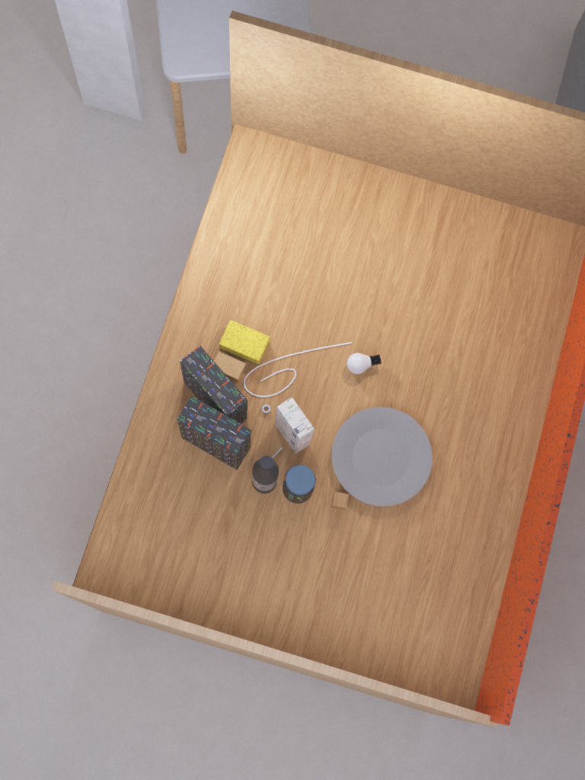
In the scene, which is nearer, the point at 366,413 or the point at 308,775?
the point at 366,413

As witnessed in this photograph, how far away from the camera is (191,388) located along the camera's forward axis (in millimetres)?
2509

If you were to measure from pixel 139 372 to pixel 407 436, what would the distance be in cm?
102.8

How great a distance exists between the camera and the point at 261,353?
2.542m

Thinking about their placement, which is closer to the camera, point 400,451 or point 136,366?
point 400,451

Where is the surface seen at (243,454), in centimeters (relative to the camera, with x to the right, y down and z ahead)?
(-11.4, 15.0, 244.4)

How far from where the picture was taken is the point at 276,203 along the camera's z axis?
105.77 inches

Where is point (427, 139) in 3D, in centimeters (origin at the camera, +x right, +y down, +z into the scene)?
(32.7, -60.6, 253.4)

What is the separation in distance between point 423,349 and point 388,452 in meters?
0.279

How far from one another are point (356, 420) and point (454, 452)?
0.250m

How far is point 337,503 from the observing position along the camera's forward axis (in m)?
2.458

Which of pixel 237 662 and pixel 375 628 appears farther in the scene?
pixel 237 662

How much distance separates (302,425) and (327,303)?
40.1cm

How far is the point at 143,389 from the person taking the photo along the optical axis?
8.342 feet

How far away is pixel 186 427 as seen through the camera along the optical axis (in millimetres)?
2358

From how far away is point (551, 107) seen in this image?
2.281 metres

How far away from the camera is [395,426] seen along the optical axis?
2539 millimetres
